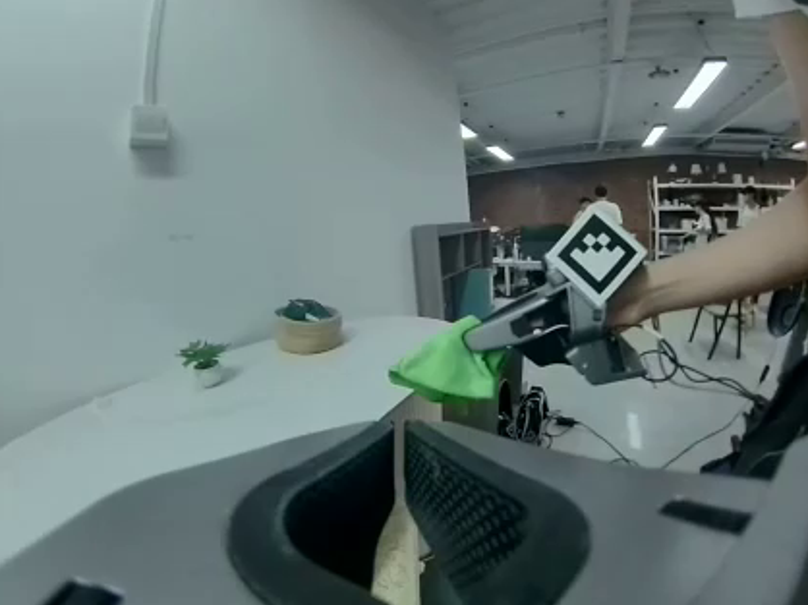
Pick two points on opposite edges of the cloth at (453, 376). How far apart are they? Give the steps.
True span ≈ 8.1 cm
Endpoints: (429, 341), (471, 401)
Apparent span = √((471 - 429)² + (401 - 341)²) = 73 px
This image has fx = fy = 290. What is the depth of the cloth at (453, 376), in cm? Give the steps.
Depth = focal length × true span / apparent span = 290 × 8.1 / 73 = 32.2 cm
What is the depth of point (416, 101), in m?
1.491
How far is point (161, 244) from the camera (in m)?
0.588
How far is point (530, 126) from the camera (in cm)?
396.8
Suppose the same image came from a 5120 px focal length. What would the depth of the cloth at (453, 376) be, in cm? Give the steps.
Depth = focal length × true span / apparent span = 5120 × 8.1 / 73 = 568.1 cm
